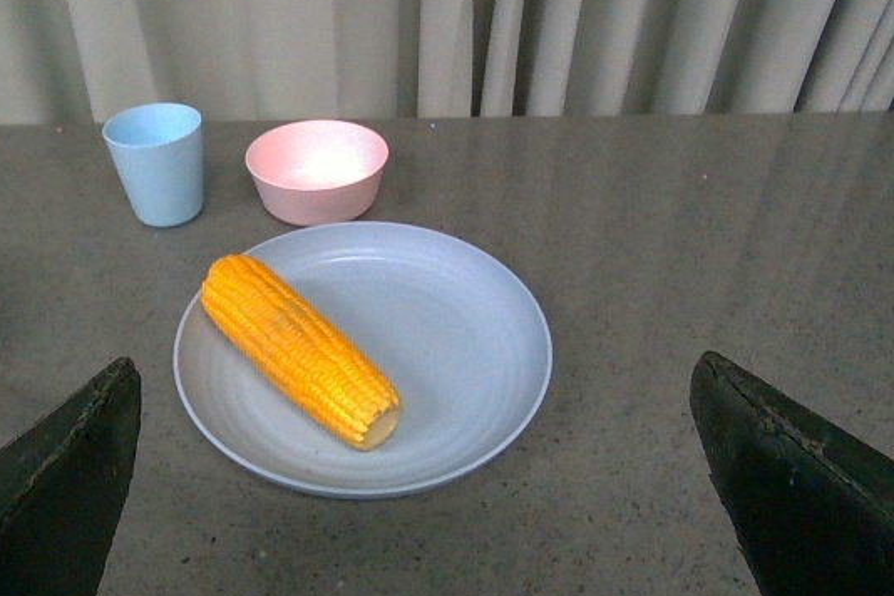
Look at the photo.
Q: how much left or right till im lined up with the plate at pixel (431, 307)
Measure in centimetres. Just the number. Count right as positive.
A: 4.0
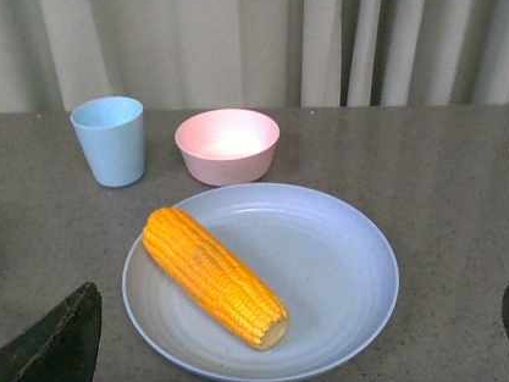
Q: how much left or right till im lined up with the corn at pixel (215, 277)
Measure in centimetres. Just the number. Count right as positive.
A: -4.3
